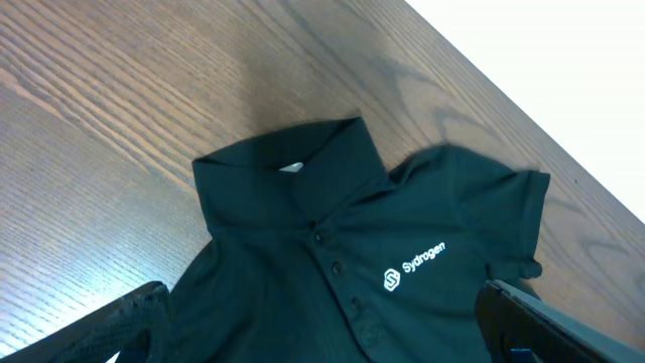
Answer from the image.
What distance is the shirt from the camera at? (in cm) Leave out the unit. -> 35.3
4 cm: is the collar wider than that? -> Yep.
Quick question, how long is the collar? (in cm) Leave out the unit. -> 19.5
